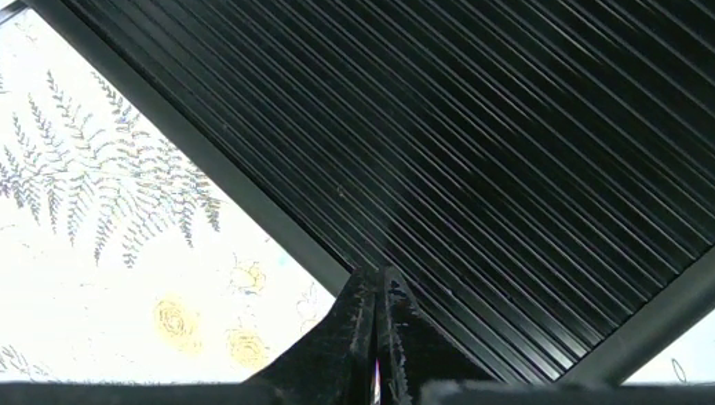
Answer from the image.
What's farther from the viewpoint: the point at column 3, row 175 or the point at column 340, row 358?
Answer: the point at column 3, row 175
distance from camera to the point at column 484, row 291?
Answer: ~156 mm
Of the point at column 542, row 130 and the point at column 163, row 367, which sits deeper in the scene?
Answer: the point at column 163, row 367
Which one is farther, camera-wise: the point at column 712, row 193 or the point at column 76, row 261?
Answer: the point at column 76, row 261
Roughly how far is the point at column 3, row 175 from the point at column 484, row 291 in the actual scene?
Answer: ~291 mm
How far is it from the point at column 340, row 358 over to the point at column 712, row 193?
Answer: ~93 mm
